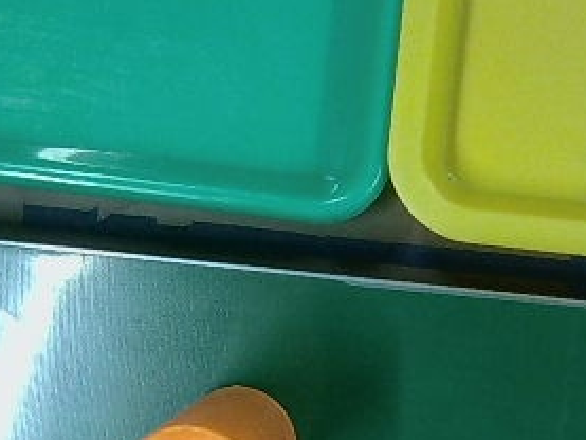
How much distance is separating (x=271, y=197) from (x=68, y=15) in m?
0.123

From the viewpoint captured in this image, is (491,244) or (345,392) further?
(491,244)

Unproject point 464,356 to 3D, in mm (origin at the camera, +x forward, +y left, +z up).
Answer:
(365, -65, -52)

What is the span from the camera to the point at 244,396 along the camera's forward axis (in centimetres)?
36.2

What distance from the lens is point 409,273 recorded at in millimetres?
431

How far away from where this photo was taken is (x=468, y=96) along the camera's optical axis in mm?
429

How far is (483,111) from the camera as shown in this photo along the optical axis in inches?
16.86

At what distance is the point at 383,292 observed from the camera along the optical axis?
0.369 meters

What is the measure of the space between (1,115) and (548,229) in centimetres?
24.5

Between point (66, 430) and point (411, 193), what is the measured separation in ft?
0.543

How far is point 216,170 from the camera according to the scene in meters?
0.440

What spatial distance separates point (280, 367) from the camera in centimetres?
37.6

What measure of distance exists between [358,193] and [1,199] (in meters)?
0.163

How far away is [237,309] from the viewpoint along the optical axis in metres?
0.378

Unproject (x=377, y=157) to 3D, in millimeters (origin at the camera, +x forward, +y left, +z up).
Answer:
(414, -36, 26)

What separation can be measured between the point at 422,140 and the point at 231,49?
0.318 feet

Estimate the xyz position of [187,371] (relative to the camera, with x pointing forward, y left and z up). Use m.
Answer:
(0.381, 0.040, -0.058)

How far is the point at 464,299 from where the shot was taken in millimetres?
365

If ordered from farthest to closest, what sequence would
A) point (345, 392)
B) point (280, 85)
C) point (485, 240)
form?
1. point (280, 85)
2. point (485, 240)
3. point (345, 392)

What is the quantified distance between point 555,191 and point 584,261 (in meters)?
0.034

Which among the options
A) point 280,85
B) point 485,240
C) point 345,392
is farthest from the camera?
point 280,85

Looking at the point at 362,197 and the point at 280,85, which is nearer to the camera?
the point at 362,197
